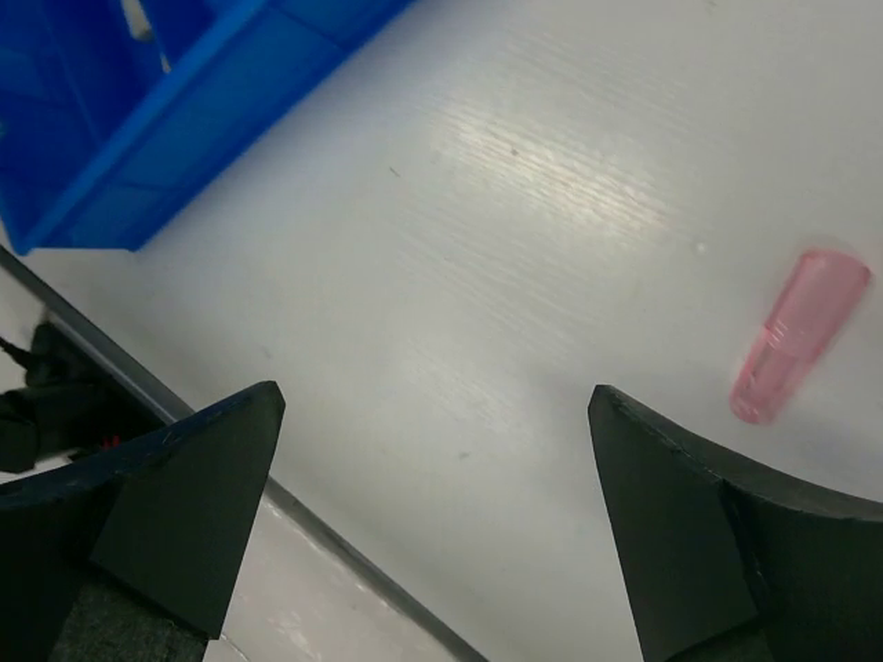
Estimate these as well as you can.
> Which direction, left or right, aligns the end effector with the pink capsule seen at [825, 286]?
right
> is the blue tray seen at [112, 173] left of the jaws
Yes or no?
yes
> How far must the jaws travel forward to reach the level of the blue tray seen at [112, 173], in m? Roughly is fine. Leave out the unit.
0.20
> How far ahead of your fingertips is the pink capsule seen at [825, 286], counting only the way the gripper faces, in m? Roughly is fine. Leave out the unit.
0.08
